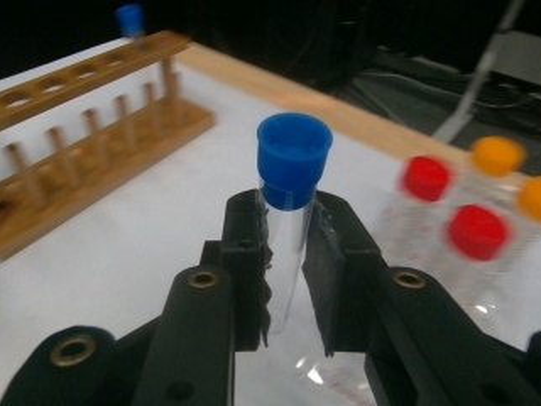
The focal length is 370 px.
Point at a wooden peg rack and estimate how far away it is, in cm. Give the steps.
Pixel: (12, 210)
Edges: (39, 78), (87, 204)
Apparent size = √((87 - 39)² + (204 - 78)²) = 135 px
Real size ≈ 10.6 cm
Depth = focal length × real size / apparent size = 370 × 10.6 / 135 = 29.1 cm
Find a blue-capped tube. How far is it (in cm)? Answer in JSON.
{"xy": [295, 134], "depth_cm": 6.8}
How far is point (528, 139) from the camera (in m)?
1.513
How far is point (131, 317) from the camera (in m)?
0.242
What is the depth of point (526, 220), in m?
0.167
